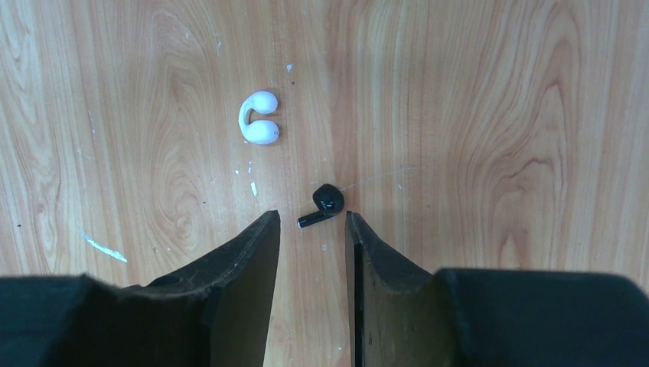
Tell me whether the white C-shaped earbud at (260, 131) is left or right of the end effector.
left

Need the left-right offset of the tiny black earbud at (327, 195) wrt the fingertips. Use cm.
1.0 centimetres to the right

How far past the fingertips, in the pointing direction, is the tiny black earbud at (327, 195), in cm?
2.9 centimetres

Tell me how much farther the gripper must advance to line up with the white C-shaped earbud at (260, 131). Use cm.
4.8 centimetres

